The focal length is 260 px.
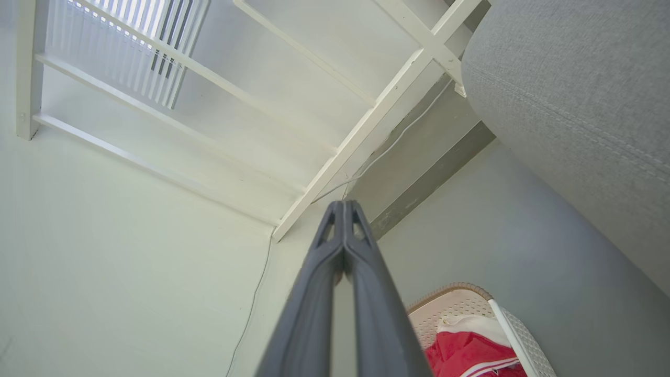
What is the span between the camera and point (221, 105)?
0.959 metres

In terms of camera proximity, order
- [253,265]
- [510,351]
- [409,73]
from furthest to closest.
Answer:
1. [253,265]
2. [409,73]
3. [510,351]

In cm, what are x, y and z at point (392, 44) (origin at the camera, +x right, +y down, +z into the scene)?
(18.4, -47.8, 84.9)

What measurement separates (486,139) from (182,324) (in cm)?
112.8

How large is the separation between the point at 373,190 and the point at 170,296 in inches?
31.32

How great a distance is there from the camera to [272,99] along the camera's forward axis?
0.933 meters

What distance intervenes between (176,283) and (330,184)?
66.9cm

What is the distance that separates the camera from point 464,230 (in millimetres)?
598

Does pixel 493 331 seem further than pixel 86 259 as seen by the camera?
No

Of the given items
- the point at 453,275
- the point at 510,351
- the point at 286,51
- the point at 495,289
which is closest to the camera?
the point at 510,351

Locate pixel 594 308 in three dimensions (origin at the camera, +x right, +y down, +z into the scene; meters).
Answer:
(0.368, 0.171, 0.350)

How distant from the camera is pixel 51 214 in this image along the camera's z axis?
73.3 cm

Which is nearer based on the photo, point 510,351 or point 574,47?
point 574,47

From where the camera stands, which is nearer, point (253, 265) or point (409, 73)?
point (409, 73)

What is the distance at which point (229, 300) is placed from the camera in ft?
3.159

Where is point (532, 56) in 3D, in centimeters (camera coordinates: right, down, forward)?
(19.1, -12.9, 24.5)

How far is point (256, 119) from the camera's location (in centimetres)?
100.0

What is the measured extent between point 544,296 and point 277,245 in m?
0.865

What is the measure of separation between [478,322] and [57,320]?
1146 mm

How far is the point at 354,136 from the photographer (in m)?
0.772

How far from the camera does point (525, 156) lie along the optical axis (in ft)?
0.990

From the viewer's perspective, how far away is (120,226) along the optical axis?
814mm

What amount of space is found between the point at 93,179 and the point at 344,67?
2.938 feet
